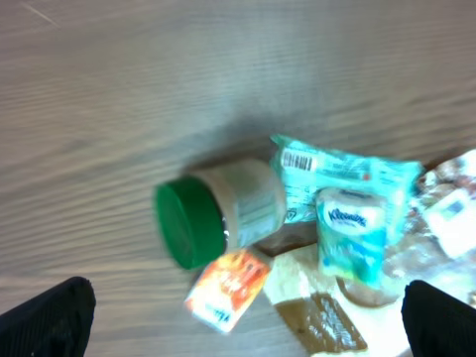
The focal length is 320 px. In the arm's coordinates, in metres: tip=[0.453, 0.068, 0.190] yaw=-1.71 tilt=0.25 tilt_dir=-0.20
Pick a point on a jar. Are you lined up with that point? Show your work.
Jar: pixel (220, 204)
Where the gripper would land: (248, 195)
Gap right in the image ≈ -0.018 m
Gap up in the image ≈ -0.003 m
Image right, in the arm's axes = (cos(yaw), sin(yaw)) = (cos(-1.71), sin(-1.71)) = (-0.139, -0.990)
Image up, in the arm's axes = (-sin(yaw), cos(yaw)) = (0.990, -0.139)
Move = gap right × image right + gap up × image up = -0.018 × (-0.139, -0.990) + (-0.003) × (0.990, -0.139) = (0.000, 0.018) m
Target = tip + move = (0.453, 0.068) + (0.000, 0.018) = (0.453, 0.086) m
Distance to move = √(0.000² + 0.018²) = 0.018 m
Lined up (within 0.02 m)? 0.018 < 0.02, so yes
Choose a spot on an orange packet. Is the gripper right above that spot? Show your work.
Orange packet: pixel (229, 284)
Where the gripper would land: (248, 195)
Gap right in the image ≈ -0.016 m
Gap up in the image ≈ -0.090 m
Image right, in the arm's axes = (cos(yaw), sin(yaw)) = (cos(-1.71), sin(-1.71)) = (-0.139, -0.990)
Image up, in the arm's axes = (-sin(yaw), cos(yaw)) = (0.990, -0.139)
Move = gap right × image right + gap up × image up = -0.016 × (-0.139, -0.990) + (-0.090) × (0.990, -0.139) = (-0.087, 0.028) m
Target = tip + move = (0.453, 0.068) + (-0.087, 0.028) = (0.366, 0.096) m
Distance to move = √((-0.087)² + 0.028²) = 0.091 m
Lined up (within 0.02 m)? 0.091 ≥ 0.02, so no
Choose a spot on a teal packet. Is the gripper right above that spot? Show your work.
Teal packet: pixel (350, 209)
Where the gripper would land: (248, 195)
Gap right in the image ≈ 0.072 m
Gap up in the image ≈ -0.011 m
Image right, in the arm's axes = (cos(yaw), sin(yaw)) = (cos(-1.71), sin(-1.71)) = (-0.139, -0.990)
Image up, in the arm's axes = (-sin(yaw), cos(yaw)) = (0.990, -0.139)
Move = gap right × image right + gap up × image up = 0.072 × (-0.139, -0.990) + (-0.011) × (0.990, -0.139) = (-0.021, -0.070) m
Target = tip + move = (0.453, 0.068) + (-0.021, -0.070) = (0.432, -0.002) m
Distance to move = √((-0.021)² + (-0.070)²) = 0.073 m
Lined up (within 0.02 m)? 0.073 ≥ 0.02, so no
